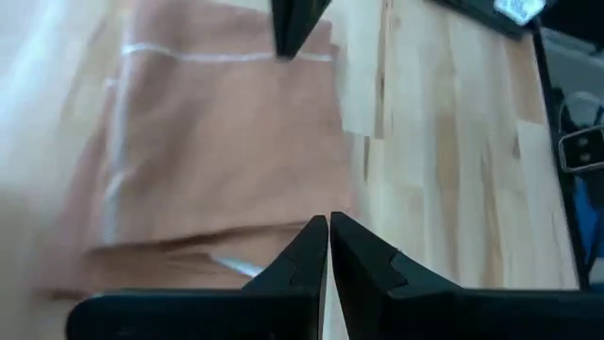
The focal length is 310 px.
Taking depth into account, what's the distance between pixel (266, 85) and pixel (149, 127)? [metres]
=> 0.105 m
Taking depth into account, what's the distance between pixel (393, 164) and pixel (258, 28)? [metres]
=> 0.183 m
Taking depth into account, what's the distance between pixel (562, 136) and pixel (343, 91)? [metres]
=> 0.280 m
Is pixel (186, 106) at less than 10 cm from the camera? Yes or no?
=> no
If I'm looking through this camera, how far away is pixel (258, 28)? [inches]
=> 11.5 in
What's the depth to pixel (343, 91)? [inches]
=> 11.8 in
